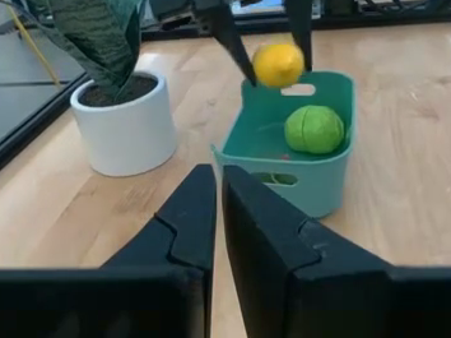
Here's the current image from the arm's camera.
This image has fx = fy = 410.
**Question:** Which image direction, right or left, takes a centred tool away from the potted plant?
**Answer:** Right.

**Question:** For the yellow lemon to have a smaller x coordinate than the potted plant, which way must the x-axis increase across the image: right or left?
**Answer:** Left.

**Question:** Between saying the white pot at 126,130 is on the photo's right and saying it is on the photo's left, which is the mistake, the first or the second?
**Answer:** The first.

